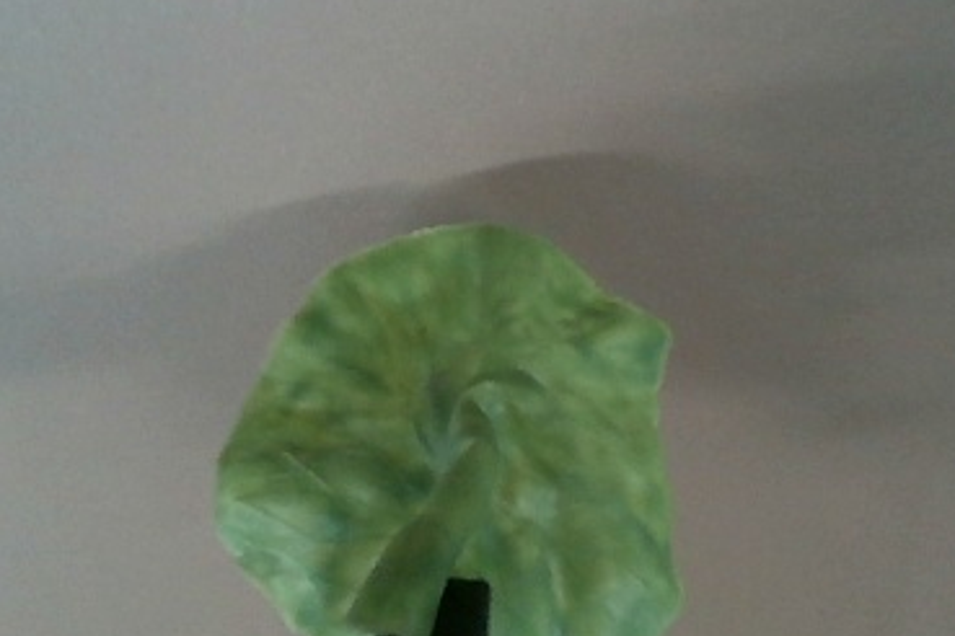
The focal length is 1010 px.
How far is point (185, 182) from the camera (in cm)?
27.4
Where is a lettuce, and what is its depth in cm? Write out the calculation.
Pixel: (451, 443)
Edge pixels: (236, 421), (666, 484)
Size in the image = sqrt((666 - 236)^2 + (484 - 421)^2) = 435 px
Actual size: about 8.0 cm
Depth = focal length * actual size / size in the image = 1010 * 8.0 / 435 = 18.6 cm
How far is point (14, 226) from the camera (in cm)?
28.3
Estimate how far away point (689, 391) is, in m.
0.303
